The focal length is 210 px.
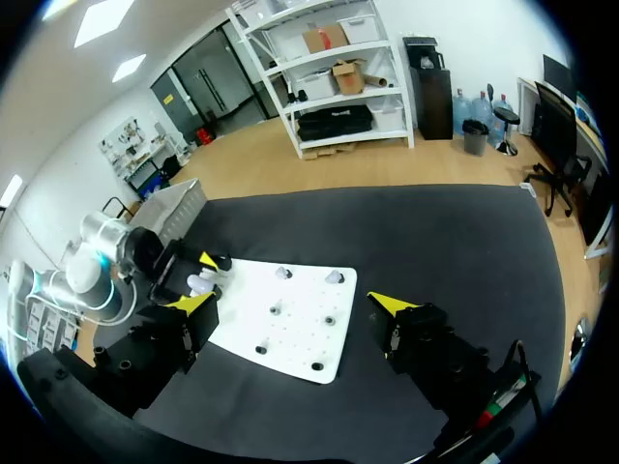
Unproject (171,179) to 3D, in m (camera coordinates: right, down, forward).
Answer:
(-2.704, -0.987, 3.718)

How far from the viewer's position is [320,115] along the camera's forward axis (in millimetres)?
1845

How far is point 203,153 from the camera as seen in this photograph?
3864mm

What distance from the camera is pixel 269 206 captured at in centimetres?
45.3

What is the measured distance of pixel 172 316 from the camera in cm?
6.4

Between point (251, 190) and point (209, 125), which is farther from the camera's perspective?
point (209, 125)

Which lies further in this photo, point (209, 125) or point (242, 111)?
point (209, 125)

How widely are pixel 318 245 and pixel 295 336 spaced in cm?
15.3

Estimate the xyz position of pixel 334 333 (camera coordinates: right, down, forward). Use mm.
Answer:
(44, 133, 225)

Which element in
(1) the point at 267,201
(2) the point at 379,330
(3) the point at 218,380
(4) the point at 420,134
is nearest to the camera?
(2) the point at 379,330

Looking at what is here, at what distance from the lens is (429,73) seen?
1.082 metres

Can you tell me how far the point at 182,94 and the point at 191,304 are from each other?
510.8cm

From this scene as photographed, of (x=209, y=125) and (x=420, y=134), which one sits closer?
(x=420, y=134)

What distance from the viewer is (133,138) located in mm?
3166

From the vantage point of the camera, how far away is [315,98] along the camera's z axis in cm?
155.0

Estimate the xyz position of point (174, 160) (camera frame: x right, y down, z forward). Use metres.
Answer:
(-2.716, -1.420, 3.769)

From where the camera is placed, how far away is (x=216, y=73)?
299.9 cm

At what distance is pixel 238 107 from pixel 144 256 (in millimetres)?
4261

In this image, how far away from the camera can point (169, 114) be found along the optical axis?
12.393 ft

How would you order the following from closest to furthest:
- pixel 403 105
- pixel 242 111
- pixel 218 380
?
pixel 218 380 < pixel 403 105 < pixel 242 111

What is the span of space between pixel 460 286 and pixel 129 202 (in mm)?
4975

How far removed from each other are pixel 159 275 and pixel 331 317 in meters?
0.296

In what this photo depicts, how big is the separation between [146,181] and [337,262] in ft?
15.391
